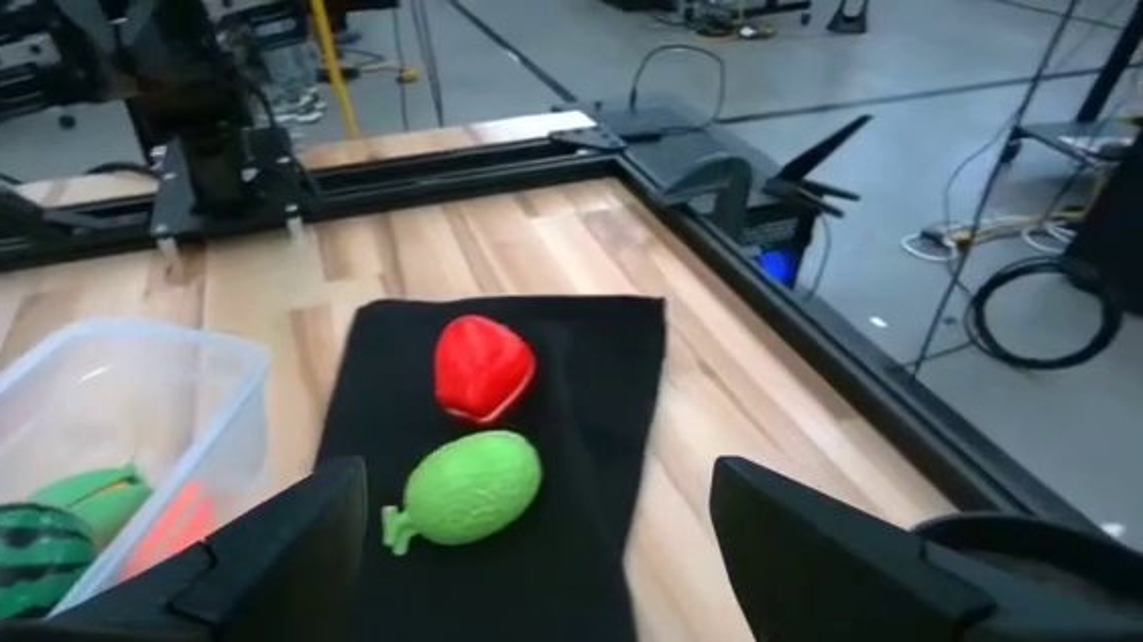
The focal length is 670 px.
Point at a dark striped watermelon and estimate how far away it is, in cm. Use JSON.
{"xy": [11, 557], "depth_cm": 24.0}
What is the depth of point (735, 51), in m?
3.700
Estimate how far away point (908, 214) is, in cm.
225.1
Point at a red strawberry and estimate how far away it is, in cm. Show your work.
Position in the image: (485, 364)
Edges: (456, 416), (501, 325)
Apparent size = sqrt((501 - 456)^2 + (416 - 325)^2) = 102 px
Actual size: about 5.8 cm
Depth = focal length * actual size / apparent size = 670 * 5.8 / 102 = 38.1 cm
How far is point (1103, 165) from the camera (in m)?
2.101
